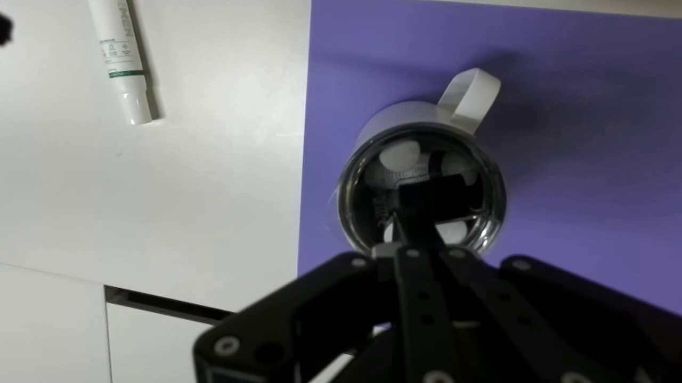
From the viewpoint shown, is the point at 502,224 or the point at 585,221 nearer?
the point at 502,224

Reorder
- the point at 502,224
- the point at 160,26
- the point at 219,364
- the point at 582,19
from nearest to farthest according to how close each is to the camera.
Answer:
1. the point at 219,364
2. the point at 502,224
3. the point at 582,19
4. the point at 160,26

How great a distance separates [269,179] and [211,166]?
0.157 feet

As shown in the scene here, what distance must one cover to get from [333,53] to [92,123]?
8.01 inches

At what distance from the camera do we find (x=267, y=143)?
0.30 meters

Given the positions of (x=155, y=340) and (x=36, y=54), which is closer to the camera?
(x=36, y=54)

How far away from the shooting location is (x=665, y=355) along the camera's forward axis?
0.286 feet

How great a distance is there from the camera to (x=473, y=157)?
191 millimetres

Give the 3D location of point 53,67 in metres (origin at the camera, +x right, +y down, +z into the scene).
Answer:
(-0.224, -0.098, 0.303)

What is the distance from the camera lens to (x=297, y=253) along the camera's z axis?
1.092 feet

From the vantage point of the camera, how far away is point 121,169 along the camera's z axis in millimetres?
326

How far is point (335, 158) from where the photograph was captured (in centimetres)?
30.1

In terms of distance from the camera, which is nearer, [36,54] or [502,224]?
[502,224]

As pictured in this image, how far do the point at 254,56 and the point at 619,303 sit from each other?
0.850 ft

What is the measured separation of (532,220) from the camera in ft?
0.98

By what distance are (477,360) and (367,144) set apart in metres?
0.13

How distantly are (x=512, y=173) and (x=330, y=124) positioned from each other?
0.14 m

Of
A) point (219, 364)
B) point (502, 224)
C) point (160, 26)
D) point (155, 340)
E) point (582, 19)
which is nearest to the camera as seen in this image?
point (219, 364)

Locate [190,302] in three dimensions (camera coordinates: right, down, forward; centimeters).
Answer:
(-14.4, 10.4, 37.2)

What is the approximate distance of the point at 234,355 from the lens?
0.08 m

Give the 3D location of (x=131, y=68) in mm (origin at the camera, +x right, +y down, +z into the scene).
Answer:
(-150, -90, 279)

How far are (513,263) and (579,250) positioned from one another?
0.736 ft

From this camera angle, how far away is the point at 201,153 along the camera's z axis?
1.027 feet
